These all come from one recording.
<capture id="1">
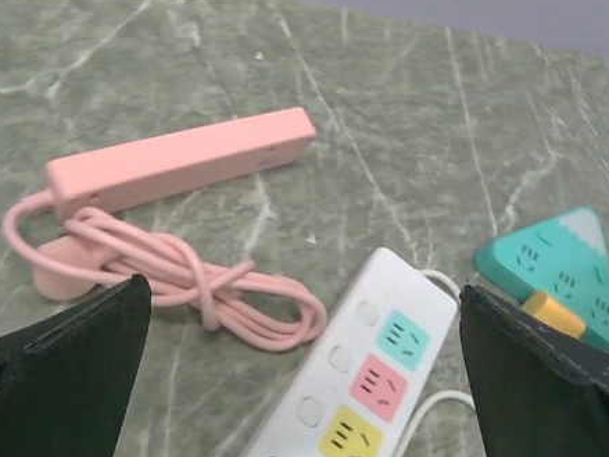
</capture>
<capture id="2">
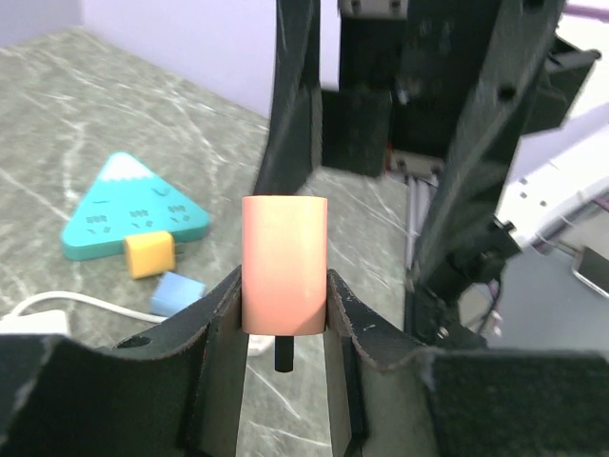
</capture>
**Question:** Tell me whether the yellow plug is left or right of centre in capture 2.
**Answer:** Left.

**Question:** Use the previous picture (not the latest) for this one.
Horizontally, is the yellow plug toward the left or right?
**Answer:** Right.

